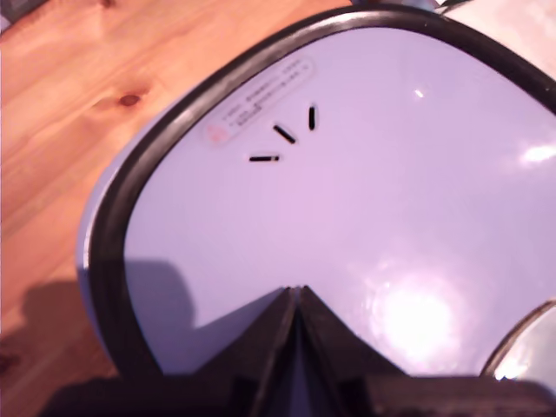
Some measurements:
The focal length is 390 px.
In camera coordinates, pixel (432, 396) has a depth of 5 centimetres.
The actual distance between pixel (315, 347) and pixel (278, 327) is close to 1 centimetre.
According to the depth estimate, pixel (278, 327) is 10 centimetres from the camera.
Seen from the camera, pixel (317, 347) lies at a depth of 9 centimetres.
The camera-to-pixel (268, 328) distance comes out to 10 centimetres.
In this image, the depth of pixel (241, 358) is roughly 9 centimetres.
